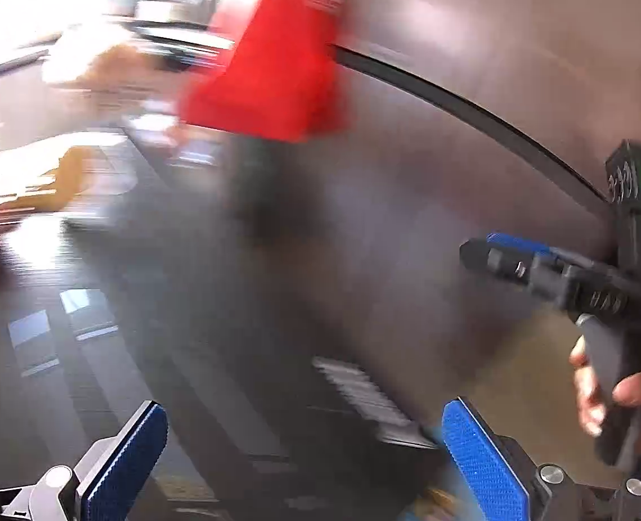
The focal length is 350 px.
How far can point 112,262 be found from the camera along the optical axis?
0.275 metres

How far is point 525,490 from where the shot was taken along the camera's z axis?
57 mm

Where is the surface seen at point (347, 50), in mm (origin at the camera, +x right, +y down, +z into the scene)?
(68, -505, 718)

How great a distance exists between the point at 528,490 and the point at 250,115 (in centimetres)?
82.6

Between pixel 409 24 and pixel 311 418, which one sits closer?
pixel 311 418

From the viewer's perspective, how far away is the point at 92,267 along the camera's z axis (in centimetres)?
26.5

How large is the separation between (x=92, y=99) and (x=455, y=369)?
121.2 cm

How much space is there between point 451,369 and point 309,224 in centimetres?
57.7

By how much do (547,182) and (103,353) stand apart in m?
0.707

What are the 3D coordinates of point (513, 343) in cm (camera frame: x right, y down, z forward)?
(44.9, 17.6, 69.3)

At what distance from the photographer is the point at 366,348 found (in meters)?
1.049

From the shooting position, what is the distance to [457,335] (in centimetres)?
80.1

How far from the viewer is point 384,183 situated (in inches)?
31.45

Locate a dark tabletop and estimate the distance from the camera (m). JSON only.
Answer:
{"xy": [181, 359], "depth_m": 0.225}

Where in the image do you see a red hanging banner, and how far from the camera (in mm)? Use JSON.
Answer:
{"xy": [282, 45], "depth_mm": 680}

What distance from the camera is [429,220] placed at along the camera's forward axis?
751 mm

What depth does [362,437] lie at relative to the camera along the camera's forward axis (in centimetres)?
21.5

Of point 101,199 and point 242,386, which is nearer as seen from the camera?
point 242,386

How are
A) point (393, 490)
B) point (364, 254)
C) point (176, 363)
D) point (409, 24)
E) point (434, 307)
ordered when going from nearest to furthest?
point (393, 490), point (176, 363), point (409, 24), point (434, 307), point (364, 254)
